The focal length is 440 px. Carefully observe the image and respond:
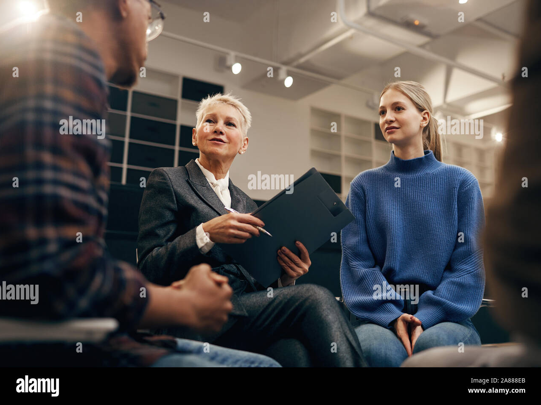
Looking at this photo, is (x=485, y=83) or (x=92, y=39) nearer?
(x=92, y=39)

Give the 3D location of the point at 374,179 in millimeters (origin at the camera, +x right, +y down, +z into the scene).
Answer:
(460, -102, 1927)

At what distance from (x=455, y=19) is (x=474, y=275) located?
4.41 m

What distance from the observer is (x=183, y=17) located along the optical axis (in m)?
7.07

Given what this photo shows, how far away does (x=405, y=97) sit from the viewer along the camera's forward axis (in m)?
1.91

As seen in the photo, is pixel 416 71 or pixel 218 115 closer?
pixel 218 115

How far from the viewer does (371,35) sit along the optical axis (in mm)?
5089

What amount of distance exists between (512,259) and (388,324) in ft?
3.66

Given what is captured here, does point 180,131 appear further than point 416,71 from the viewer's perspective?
No

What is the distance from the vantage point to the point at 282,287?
1.57 metres

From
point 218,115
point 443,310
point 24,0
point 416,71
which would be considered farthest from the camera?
point 416,71

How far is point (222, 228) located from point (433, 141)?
1.17 meters

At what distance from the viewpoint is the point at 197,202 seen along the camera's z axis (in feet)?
5.41

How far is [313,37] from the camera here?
614cm

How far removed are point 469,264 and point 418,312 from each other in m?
0.27

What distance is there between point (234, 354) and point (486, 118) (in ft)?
30.8

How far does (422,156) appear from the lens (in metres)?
1.90

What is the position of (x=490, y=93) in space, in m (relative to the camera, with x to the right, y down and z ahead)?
(4.05, -2.01, 8.04)

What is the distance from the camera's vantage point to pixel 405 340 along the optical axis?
155cm

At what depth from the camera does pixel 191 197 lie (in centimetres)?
164

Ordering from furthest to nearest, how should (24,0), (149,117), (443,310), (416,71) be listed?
(416,71)
(149,117)
(24,0)
(443,310)

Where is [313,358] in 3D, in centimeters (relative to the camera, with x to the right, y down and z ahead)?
(13, 48, 136)

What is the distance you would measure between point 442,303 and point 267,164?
6306 millimetres
